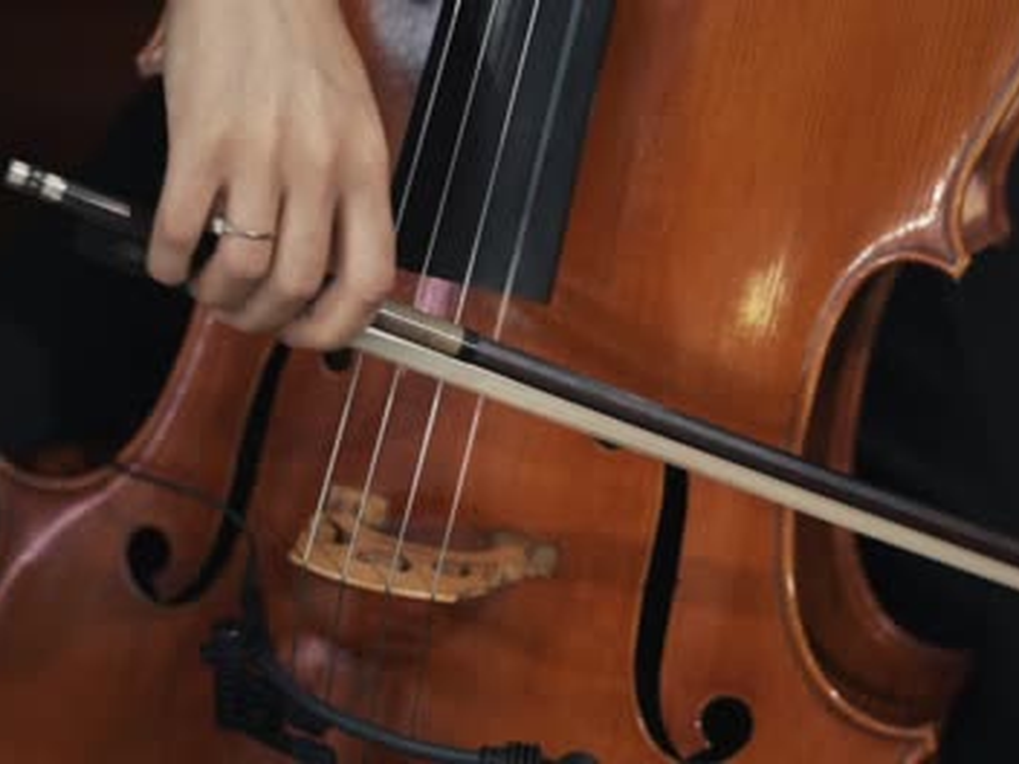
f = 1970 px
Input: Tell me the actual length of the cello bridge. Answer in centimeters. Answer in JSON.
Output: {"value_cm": 8.5}
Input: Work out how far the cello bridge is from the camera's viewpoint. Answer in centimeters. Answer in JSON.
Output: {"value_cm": 65.2}
